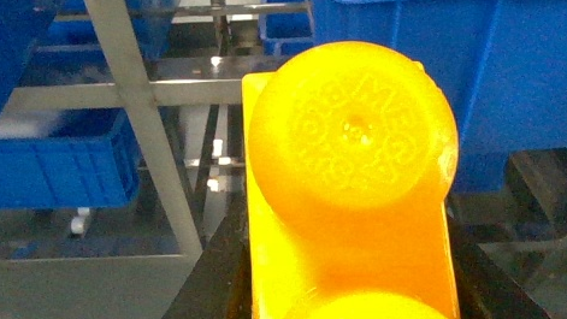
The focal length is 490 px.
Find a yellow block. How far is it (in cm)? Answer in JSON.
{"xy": [352, 218], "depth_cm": 6.4}
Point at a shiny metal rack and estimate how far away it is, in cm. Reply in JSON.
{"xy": [102, 37], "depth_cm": 46.6}
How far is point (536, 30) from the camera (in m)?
0.335
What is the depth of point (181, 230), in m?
0.769
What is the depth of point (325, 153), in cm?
6.3
